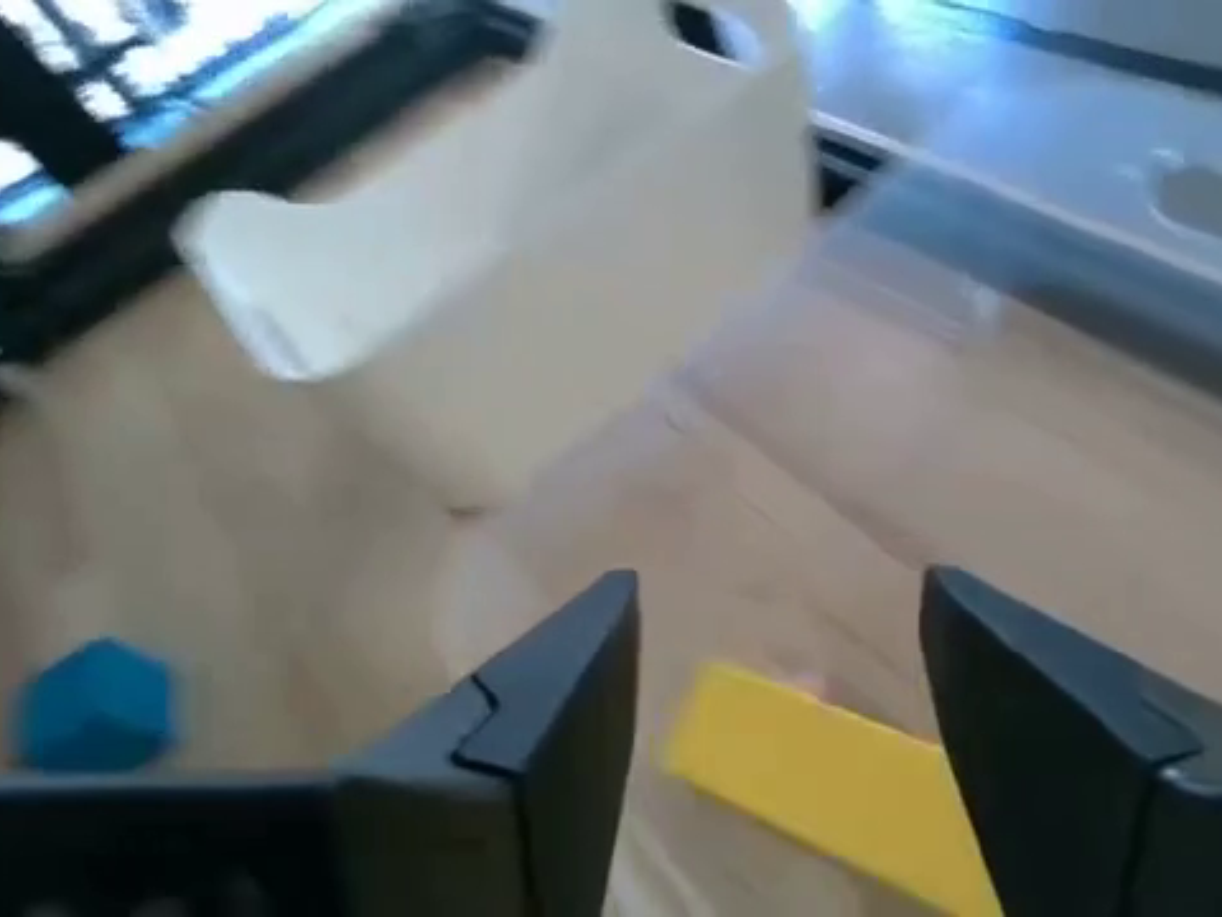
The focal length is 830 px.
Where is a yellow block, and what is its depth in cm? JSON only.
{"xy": [843, 780], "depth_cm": 18.3}
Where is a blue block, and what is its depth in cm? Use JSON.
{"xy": [98, 701], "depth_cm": 24.5}
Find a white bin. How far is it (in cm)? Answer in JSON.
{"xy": [482, 294], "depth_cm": 22.7}
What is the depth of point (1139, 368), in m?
0.240
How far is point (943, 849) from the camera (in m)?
0.170
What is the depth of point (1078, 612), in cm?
20.7
